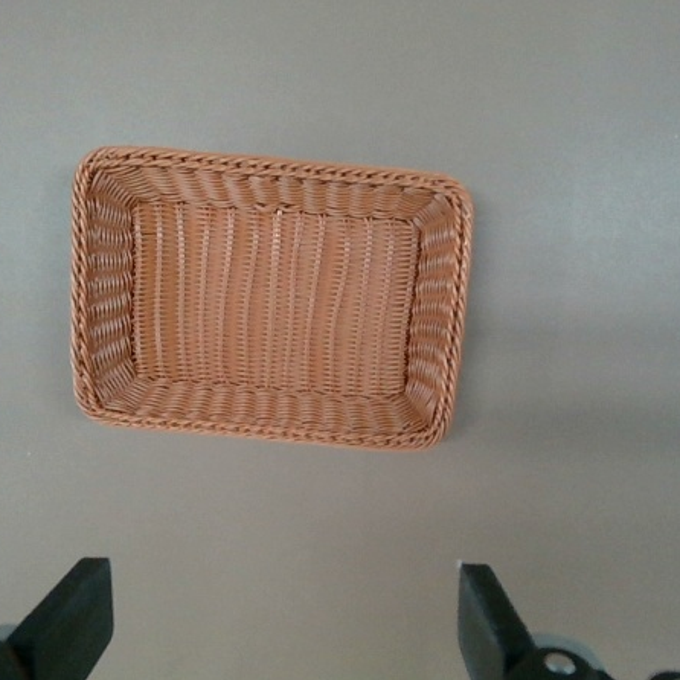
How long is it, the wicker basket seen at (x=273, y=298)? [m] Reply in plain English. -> The estimated length of the wicker basket seen at (x=273, y=298) is 0.341 m.
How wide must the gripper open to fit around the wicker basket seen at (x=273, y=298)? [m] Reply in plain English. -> The wicker basket seen at (x=273, y=298) has a width of 0.241 m.
